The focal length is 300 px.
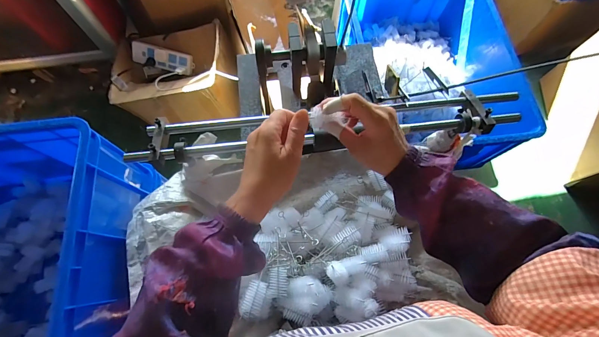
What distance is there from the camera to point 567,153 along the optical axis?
3.854ft

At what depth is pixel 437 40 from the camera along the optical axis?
1007 mm

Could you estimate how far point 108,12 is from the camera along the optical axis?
3.872 feet

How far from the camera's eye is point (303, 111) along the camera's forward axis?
333 millimetres

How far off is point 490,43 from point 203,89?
0.92m

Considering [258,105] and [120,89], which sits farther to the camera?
[120,89]

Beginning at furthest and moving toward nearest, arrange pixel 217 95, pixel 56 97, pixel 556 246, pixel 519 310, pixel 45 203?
pixel 56 97
pixel 217 95
pixel 45 203
pixel 556 246
pixel 519 310

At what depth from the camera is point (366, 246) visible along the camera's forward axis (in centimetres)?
45.7

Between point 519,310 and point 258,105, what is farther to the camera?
point 258,105

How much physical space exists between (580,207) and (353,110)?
1398 mm

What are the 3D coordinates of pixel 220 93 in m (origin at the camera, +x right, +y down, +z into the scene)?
(-0.296, -0.279, 1.100)

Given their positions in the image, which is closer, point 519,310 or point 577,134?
point 519,310

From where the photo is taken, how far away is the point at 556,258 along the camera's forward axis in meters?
0.28

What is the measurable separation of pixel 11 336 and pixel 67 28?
107.4 centimetres

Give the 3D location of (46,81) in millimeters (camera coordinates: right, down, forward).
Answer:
(-1218, -418, 1421)

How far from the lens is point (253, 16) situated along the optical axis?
115.2 centimetres

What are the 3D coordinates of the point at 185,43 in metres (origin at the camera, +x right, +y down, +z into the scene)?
(-0.463, -0.509, 1.198)

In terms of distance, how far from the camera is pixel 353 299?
40.7cm

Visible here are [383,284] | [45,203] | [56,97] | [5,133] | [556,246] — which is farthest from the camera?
[56,97]

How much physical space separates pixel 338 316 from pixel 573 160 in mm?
1255

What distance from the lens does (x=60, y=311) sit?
0.41 metres

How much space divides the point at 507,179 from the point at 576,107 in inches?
19.71
